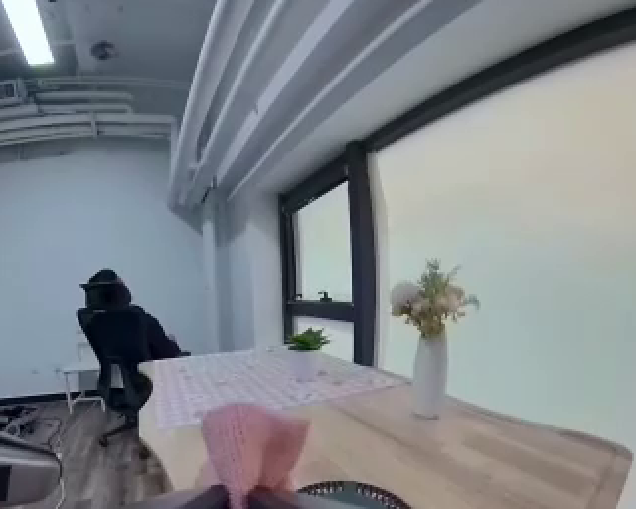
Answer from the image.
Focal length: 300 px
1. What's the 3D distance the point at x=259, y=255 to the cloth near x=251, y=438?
2.40 m.
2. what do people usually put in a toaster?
slices of bread
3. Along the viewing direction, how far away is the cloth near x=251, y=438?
0.10 m.
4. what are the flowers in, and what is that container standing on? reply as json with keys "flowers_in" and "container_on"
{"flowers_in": "white vase", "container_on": "wooden table"}
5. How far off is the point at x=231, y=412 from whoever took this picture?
0.10 m.
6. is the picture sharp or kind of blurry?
a bit soft and blurry
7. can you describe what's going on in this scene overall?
it's an indoor room with pale walls, exposed pipes along the ceiling and large bright windows. a wooden table holds a patterned tablecloth, a green plant and a white vase of flowers, with a black office chair off to the left. in the foreground, a gripper seems to be holding a pink cloth.
